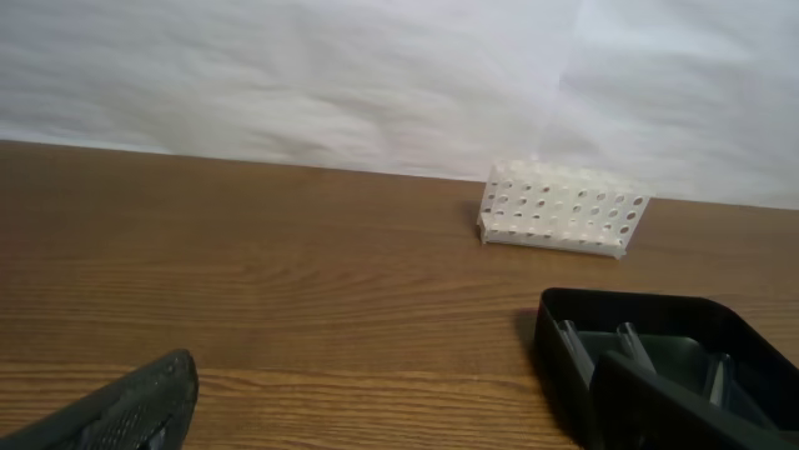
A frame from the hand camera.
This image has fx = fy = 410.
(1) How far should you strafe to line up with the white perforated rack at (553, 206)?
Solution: right: 18.0 centimeters
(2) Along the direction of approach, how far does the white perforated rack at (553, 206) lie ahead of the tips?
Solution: 36.9 centimeters
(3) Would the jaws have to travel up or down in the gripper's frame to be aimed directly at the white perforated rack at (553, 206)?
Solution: down
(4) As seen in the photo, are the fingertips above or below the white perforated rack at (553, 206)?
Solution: below
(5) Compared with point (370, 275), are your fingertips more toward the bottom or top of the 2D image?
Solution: bottom
